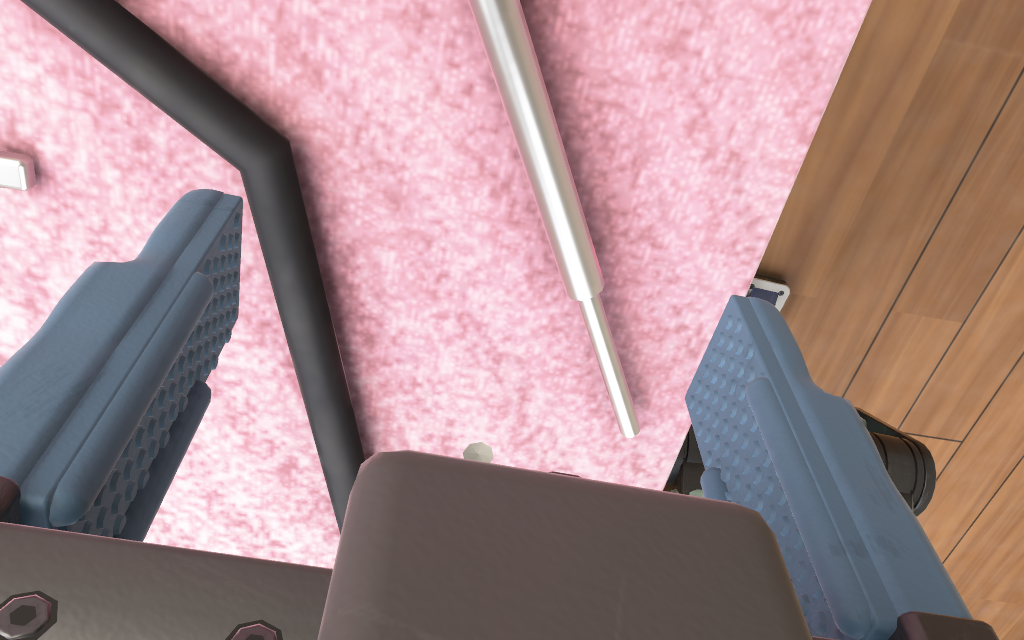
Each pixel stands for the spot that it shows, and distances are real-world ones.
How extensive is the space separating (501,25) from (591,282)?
0.077 meters

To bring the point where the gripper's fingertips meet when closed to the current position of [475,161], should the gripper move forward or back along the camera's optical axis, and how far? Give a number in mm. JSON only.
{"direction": "forward", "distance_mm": 66}

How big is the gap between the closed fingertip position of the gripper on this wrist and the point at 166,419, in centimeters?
6.4

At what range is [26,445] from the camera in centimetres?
8.6

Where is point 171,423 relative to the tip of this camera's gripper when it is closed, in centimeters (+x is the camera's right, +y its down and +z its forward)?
(-4.8, 1.9, -3.4)

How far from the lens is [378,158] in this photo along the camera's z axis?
22.3cm

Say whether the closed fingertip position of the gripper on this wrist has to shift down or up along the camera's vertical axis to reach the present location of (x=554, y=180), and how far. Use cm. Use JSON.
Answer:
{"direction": "up", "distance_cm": 3.5}

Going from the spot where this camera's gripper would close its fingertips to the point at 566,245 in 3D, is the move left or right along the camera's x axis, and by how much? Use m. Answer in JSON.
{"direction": "right", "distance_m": 0.021}

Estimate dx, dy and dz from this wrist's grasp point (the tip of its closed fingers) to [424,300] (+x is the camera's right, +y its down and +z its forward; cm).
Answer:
(-2.2, -0.3, 9.1)

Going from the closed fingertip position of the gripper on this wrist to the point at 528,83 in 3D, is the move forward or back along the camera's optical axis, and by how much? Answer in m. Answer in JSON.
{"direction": "forward", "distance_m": 0.040}

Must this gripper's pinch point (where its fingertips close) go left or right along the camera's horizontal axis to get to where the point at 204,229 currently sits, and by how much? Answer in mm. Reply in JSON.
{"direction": "left", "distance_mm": 46}

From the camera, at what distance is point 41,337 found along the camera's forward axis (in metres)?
0.102

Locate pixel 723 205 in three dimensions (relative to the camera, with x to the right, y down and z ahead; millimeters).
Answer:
(63, -34, 232)

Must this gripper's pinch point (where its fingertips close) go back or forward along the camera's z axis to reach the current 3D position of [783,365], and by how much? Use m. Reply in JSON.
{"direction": "back", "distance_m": 0.020}

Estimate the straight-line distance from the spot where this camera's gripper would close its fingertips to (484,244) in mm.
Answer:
83

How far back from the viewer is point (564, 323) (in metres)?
0.255

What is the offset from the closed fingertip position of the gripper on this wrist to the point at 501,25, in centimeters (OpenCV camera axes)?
(0.3, -6.8, 3.2)

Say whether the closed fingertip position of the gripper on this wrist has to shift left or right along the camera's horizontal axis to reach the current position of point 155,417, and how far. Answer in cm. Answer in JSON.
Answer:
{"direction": "left", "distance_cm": 4.6}
